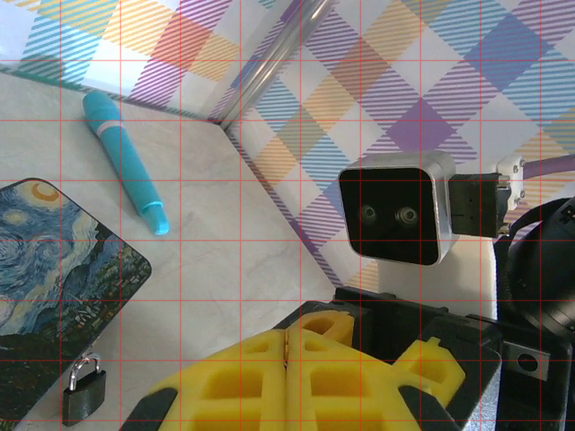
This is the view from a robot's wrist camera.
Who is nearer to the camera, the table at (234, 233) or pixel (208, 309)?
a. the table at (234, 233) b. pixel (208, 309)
b. pixel (208, 309)
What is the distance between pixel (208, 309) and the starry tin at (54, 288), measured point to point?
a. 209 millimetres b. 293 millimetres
a. 209 millimetres
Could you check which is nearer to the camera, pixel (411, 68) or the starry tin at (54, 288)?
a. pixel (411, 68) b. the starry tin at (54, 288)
b. the starry tin at (54, 288)
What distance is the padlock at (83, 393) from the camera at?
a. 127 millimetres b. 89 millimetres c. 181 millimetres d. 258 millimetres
d. 258 millimetres
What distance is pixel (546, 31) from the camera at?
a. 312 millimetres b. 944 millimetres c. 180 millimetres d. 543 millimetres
d. 543 millimetres
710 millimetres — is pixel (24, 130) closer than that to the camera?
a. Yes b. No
a. Yes
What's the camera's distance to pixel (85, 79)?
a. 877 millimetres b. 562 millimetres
b. 562 millimetres
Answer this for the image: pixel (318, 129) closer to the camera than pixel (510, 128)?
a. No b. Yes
a. No
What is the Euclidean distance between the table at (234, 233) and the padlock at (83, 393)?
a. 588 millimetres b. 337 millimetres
b. 337 millimetres
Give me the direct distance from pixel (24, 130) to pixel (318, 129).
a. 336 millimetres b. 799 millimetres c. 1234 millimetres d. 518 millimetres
d. 518 millimetres
